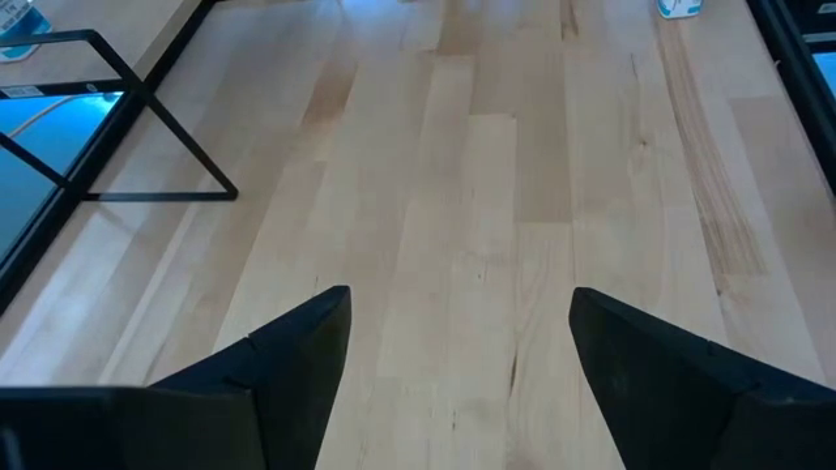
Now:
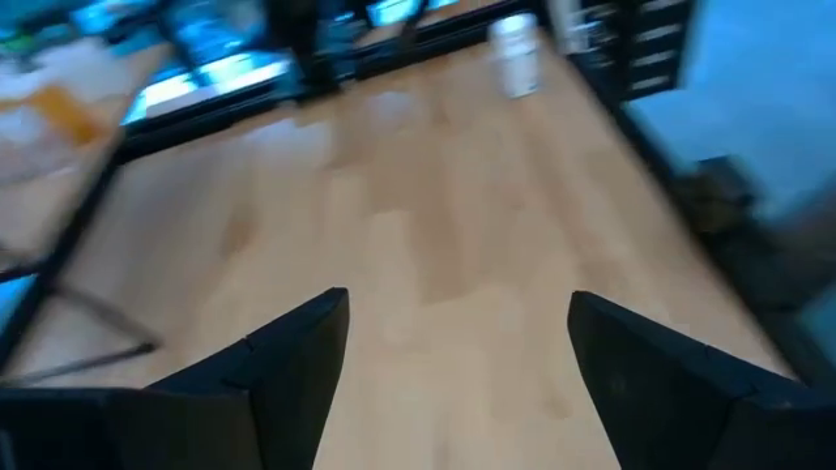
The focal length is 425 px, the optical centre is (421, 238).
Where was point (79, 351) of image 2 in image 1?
[158, 184]
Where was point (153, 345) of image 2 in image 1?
[234, 195]
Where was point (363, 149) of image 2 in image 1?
[476, 41]
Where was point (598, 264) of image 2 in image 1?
[726, 227]
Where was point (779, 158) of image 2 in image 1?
out of view
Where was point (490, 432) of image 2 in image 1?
[566, 366]
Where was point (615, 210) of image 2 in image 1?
[762, 173]
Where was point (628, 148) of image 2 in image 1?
[798, 104]
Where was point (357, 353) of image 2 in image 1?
[437, 253]
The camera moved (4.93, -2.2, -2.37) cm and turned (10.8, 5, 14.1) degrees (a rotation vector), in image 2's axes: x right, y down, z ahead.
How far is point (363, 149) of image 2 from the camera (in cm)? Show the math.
Same point in image 1: (476, 41)
Lens distortion: small
Corrected for the turn = (476, 41) rotated by (-10.8, -5, -14.1) degrees = (400, 129)
Parallax in x = 400 − 363 = 37 px
Pixels from centre = 400 − 421 = -21 px
Depth = (focal length × move right − pixels from centre × move ahead) ÷ parallax = (425 × 4.93 − (-21) × (-2.37)) ÷ 37 = (2095.25 − 49.77) ÷ 37 = 2045.48 ÷ 37 = 55.3 cm
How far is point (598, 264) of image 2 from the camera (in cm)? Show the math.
Same point in image 1: (726, 227)
Lens distortion: small
Corrected for the turn = (726, 227) rotated by (-10.8, -5, -14.1) degrees = (671, 239)
Parallax in x = 671 − 598 = 73 px
Pixels from centre = 671 − 421 = 250 px
Depth = (focal length × move right − pixels from centre × move ahead) ÷ parallax = (425 × 4.93 − 250 × (-2.37)) ÷ 73 = (2095.25 − (-592.5)) ÷ 73 = 2687.75 ÷ 73 = 36.8 cm
